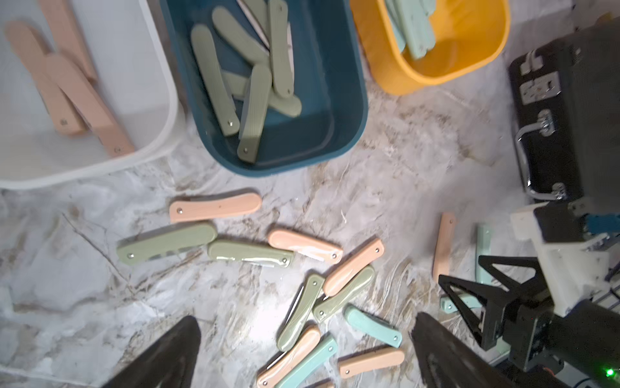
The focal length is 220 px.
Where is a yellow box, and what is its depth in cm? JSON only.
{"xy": [470, 25], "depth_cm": 27.9}
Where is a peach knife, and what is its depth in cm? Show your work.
Location: (244, 204)
Opposite edges: (169, 212), (261, 202)
Size in the image = √((261 − 169)² + (212 − 202)²) = 93 px
Actual size ≈ 9.9 cm
Depth = focal length × actual size ÷ size in the image = 220 × 9.9 ÷ 93 = 23.4 cm
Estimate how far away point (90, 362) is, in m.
0.233
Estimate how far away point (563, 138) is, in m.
0.296
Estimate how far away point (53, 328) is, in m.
0.224
